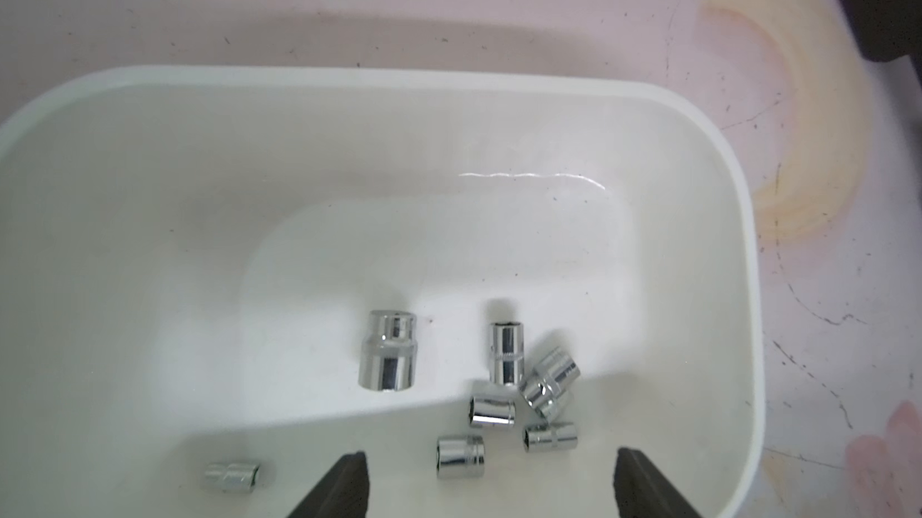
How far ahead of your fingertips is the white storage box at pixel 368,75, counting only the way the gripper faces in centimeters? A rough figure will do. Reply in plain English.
Around 6 cm to go.

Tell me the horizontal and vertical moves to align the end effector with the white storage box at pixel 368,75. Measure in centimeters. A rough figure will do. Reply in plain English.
Just 4 cm to the left and 8 cm up.

